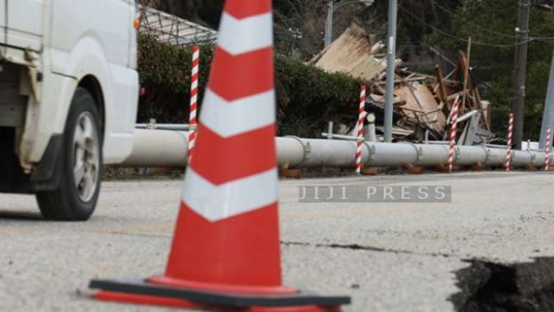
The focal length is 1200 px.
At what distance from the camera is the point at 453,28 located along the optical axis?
60992 millimetres

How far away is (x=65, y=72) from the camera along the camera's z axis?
22.4ft

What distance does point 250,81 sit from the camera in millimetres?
3861

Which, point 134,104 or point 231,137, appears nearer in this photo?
point 231,137

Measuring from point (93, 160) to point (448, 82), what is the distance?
26.2m

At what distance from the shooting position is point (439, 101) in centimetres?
3172

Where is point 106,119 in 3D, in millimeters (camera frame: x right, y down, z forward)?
(-1051, -223, 7572)

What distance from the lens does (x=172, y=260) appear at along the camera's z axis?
3.75 meters

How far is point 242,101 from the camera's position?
12.6 ft

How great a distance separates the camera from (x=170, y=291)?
3.51 meters

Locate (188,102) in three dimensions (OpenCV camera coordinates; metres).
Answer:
(-1.46, -0.88, 20.09)

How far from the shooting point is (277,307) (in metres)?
3.38

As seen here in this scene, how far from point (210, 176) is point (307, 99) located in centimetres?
2085

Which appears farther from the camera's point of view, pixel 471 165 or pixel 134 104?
pixel 471 165

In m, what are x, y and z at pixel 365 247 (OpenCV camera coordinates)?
(0.41, 0.42, 5.53)

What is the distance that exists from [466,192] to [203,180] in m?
9.94

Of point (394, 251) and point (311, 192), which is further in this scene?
point (311, 192)

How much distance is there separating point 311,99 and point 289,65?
1779 millimetres

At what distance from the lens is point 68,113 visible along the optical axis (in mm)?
6948

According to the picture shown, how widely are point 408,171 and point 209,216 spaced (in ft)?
61.5

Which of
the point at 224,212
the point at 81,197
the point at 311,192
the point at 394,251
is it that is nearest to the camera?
the point at 224,212

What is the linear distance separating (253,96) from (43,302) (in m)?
0.91

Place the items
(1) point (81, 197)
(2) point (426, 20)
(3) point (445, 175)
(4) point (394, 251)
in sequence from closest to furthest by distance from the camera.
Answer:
(4) point (394, 251)
(1) point (81, 197)
(3) point (445, 175)
(2) point (426, 20)
